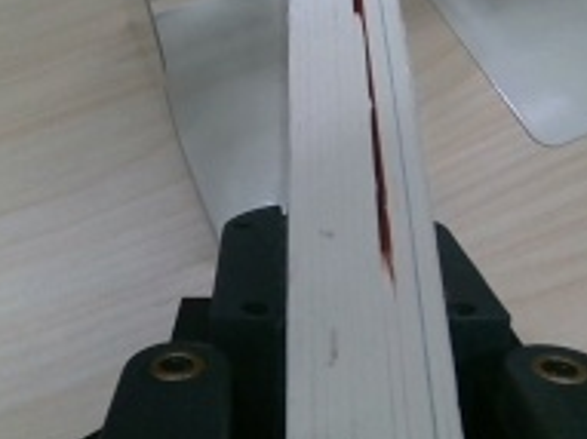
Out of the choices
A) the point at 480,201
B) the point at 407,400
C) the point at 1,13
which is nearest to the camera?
the point at 407,400

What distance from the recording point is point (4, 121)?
284 mm

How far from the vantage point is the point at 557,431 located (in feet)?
0.212

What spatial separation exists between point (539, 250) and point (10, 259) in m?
0.207

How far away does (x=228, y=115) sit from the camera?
28.8cm

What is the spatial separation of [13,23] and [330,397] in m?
0.295

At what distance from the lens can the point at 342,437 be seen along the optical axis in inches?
2.75

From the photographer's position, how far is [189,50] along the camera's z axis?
0.995 feet

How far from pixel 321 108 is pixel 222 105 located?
200 millimetres

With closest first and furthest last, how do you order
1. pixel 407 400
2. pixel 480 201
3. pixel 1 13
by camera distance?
1. pixel 407 400
2. pixel 480 201
3. pixel 1 13

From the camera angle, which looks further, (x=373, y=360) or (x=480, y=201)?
(x=480, y=201)

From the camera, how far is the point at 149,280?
9.95 inches

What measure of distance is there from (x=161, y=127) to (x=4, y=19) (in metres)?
0.100

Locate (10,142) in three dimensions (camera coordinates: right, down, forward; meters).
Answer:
(-0.120, -0.033, 0.279)

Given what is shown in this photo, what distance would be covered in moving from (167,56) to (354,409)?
256mm

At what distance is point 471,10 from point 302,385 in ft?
0.940

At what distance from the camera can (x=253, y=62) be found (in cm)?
30.1

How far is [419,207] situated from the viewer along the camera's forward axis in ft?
0.287

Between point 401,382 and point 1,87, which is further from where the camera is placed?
point 1,87

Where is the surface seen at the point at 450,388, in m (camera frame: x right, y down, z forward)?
(0.017, 0.019, 0.074)

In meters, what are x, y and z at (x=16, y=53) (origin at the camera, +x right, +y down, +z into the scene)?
(-0.127, -0.076, 0.301)

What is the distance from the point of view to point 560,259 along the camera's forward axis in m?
0.263
